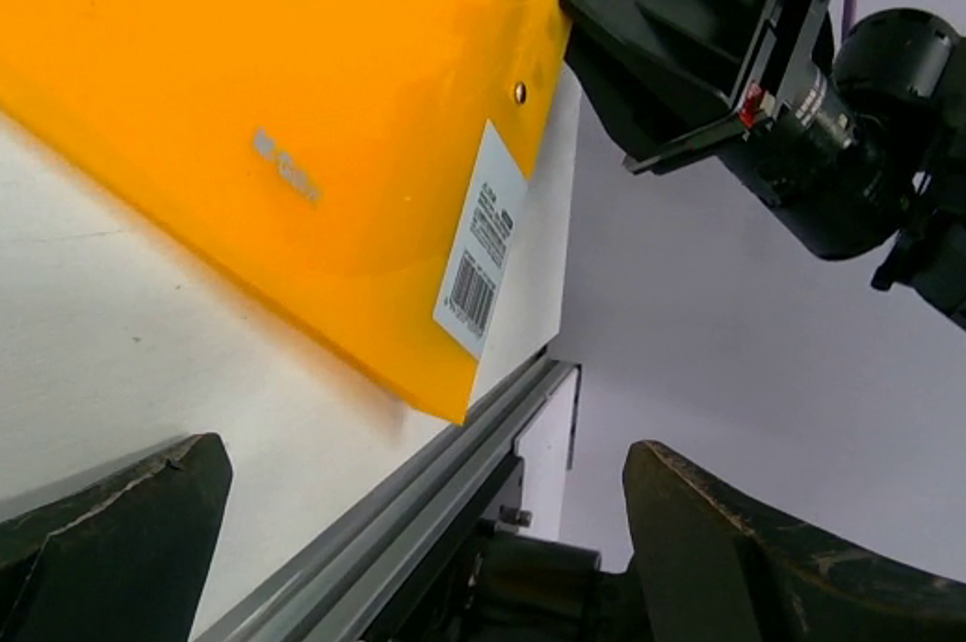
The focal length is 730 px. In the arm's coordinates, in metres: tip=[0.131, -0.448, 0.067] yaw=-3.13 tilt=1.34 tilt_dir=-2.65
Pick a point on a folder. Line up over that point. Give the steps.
Folder: pixel (240, 123)
Where the gripper would land: (230, 425)
Offset right in the image ≈ 0.013 m
Offset up in the image ≈ 0.062 m
Image right, in the arm's axes = (cos(yaw), sin(yaw)) = (cos(-3.13), sin(-3.13)) = (-1.000, -0.012)
Image up, in the arm's axes = (-sin(yaw), cos(yaw)) = (0.012, -1.000)
Move = offset right × image right + offset up × image up = 0.013 × (-1.000, -0.012) + 0.062 × (0.012, -1.000) = (-0.012, -0.062) m
Target = tip + move = (0.131, -0.448) + (-0.012, -0.062) = (0.119, -0.510) m
Distance to move = √((-0.012)² + (-0.062)²) = 0.063 m
Already lined up (within 0.02 m)? 0.063 ≥ 0.02, so no
